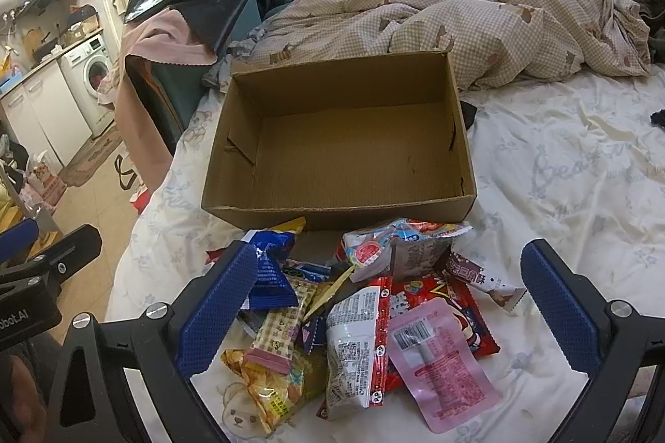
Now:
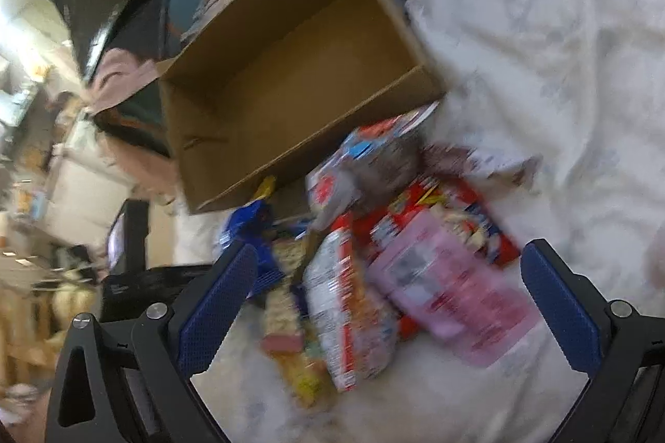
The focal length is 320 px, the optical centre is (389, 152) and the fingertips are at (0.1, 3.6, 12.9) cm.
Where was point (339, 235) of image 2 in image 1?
[379, 291]
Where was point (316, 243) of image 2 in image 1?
[351, 289]
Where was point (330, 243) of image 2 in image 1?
[368, 293]
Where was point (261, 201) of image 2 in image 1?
[290, 235]
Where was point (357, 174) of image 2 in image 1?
[396, 252]
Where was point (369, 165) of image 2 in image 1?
[408, 249]
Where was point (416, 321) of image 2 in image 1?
[403, 379]
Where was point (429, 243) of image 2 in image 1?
[436, 321]
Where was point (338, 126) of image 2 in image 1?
[391, 210]
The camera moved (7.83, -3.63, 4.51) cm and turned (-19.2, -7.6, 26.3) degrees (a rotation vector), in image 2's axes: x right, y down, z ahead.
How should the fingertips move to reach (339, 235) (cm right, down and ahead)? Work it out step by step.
Match in image 1: (379, 291)
Lens distortion: small
With the camera's turn undone = (379, 291) rotated by (19.2, 7.6, -26.3) degrees = (455, 162)
Shift in x = 455 - 339 = 116 px
Pixels from centre = 455 - 389 = 66 px
Depth = (focal length × move right - pixels from centre × move ahead) / shift = (320 × 7.83 - 66 × 4.51) / 116 = (2505.6 - 297.66) / 116 = 2207.94 / 116 = 19.0 cm
Right of the camera ≈ -3.1 cm
Down from the camera ≈ 5.2 cm
Offset = (right, down, depth) - fingertips = (-3.1, 5.2, 19.0) - (0.1, 3.6, 12.9) = (-3.2, 1.6, 6.1) cm
Between the fingers? no
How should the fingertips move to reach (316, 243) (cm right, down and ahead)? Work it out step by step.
Match in image 1: (351, 289)
Lens distortion: small
With the camera's turn undone = (351, 289) rotated by (19.2, 7.6, -26.3) degrees = (430, 171)
Shift in x = 430 - 316 = 114 px
Pixels from centre = 430 - 389 = 41 px
Depth = (focal length × move right - pixels from centre × move ahead) / shift = (320 × 7.83 - 41 × 4.51) / 114 = (2505.6 - 184.91) / 114 = 2320.69 / 114 = 20.4 cm
Right of the camera ≈ -4.9 cm
Down from the camera ≈ 6.1 cm
Offset = (right, down, depth) - fingertips = (-4.9, 6.1, 20.4) - (0.1, 3.6, 12.9) = (-5.0, 2.5, 7.5) cm
Between the fingers? no
